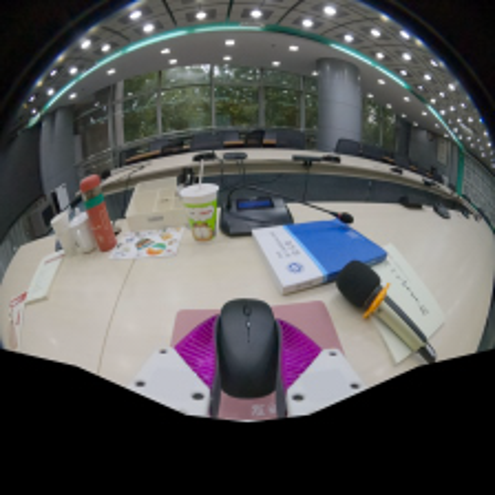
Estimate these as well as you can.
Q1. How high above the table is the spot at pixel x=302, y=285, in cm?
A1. 1.7 cm.

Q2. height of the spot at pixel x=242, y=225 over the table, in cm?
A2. 2.3 cm.

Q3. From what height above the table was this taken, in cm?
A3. 27.0 cm.

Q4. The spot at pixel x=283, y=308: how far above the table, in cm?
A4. 0.0 cm.

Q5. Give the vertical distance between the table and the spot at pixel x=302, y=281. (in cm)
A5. 2.6 cm.

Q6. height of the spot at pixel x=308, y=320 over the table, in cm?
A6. 0.0 cm.

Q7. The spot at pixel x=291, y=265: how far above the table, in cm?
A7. 2.6 cm.

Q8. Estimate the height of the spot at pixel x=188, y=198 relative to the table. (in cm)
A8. 12.7 cm.

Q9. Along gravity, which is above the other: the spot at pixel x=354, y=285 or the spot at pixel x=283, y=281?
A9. The spot at pixel x=354, y=285.

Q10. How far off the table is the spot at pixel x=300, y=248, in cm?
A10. 2.4 cm.

